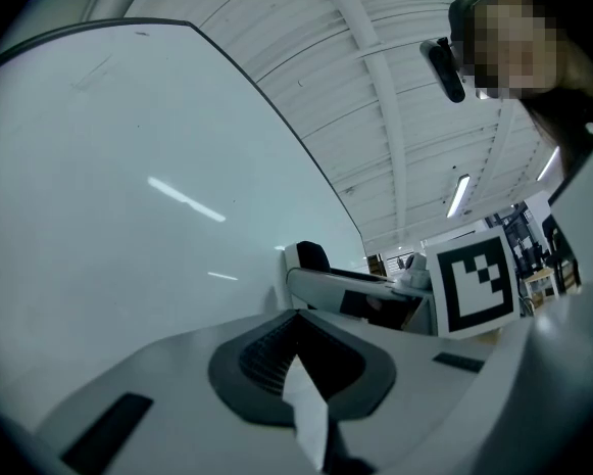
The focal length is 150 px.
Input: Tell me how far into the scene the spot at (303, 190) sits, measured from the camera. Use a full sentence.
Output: The depth of the spot at (303, 190) is 33.6 cm.
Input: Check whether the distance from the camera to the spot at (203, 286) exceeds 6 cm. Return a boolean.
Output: True
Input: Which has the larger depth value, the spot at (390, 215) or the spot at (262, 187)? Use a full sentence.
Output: Between the spot at (390, 215) and the spot at (262, 187), the more distant from the lens is the spot at (390, 215).
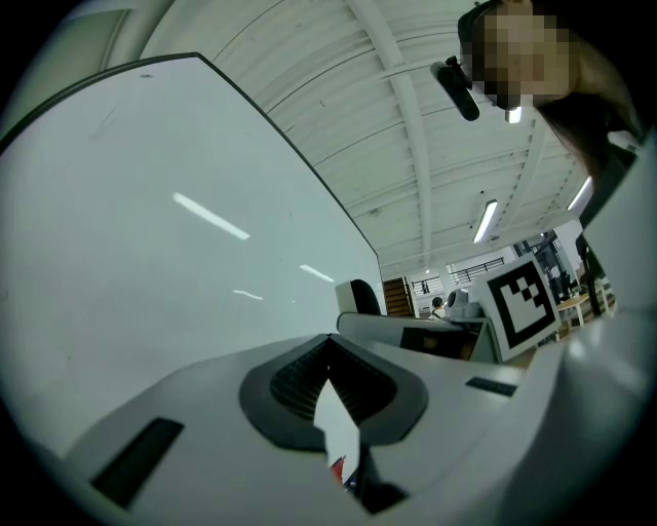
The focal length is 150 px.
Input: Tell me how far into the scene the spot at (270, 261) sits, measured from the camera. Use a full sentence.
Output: The depth of the spot at (270, 261) is 23.8 cm.
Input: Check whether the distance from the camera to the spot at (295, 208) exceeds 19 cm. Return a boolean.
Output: True
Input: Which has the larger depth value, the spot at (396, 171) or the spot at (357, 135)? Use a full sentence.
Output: Between the spot at (396, 171) and the spot at (357, 135), the more distant from the lens is the spot at (396, 171).
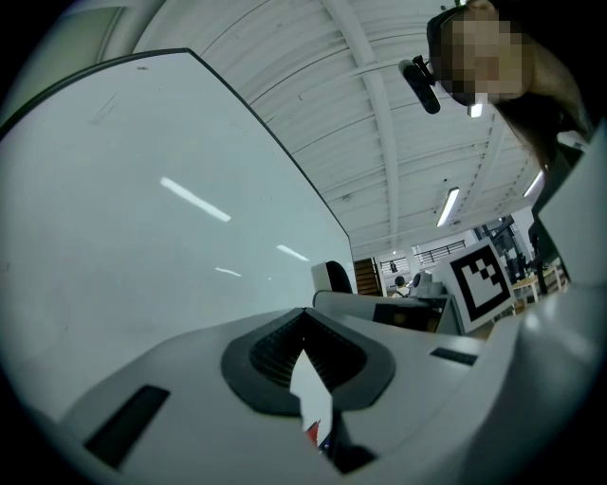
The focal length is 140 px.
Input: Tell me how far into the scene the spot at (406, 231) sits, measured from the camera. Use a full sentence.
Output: The depth of the spot at (406, 231) is 301.1 cm.
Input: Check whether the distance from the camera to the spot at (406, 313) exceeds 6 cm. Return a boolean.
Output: True
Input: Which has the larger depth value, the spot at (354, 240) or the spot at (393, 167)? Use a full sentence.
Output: Between the spot at (354, 240) and the spot at (393, 167), the more distant from the lens is the spot at (354, 240).
